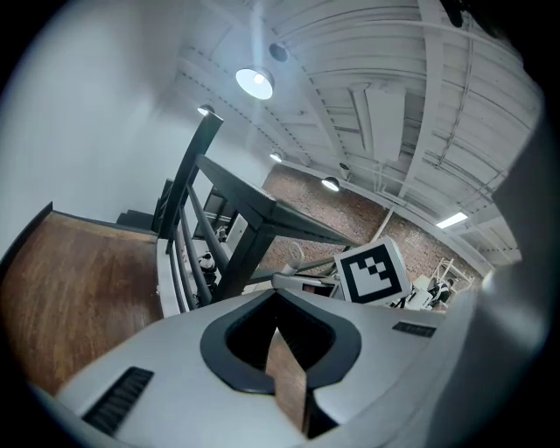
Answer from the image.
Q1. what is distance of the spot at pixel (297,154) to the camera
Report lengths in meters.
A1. about 5.391 meters

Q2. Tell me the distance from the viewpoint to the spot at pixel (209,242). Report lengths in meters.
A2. about 0.433 meters

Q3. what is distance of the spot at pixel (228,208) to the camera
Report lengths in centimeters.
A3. about 700.3 centimeters

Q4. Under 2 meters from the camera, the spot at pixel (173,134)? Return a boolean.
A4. false

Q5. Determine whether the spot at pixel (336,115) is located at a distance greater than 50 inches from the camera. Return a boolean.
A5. true

